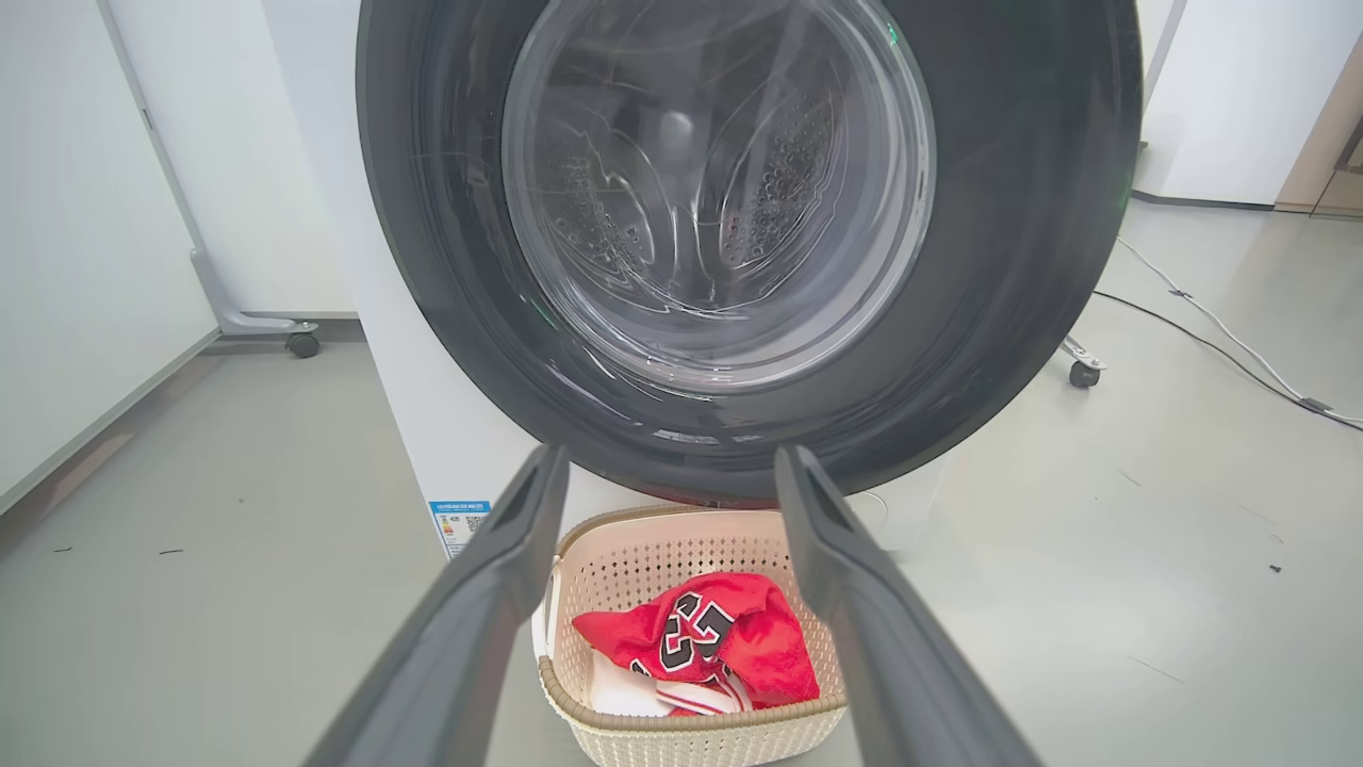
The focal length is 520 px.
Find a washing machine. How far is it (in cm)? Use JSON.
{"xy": [726, 222], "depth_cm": 45.6}
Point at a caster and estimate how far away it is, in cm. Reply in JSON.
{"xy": [300, 344], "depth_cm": 108.6}
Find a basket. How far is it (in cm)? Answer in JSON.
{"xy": [636, 550], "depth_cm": 56.7}
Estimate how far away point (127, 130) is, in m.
0.804
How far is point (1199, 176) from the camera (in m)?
2.616
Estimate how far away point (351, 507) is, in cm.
74.2
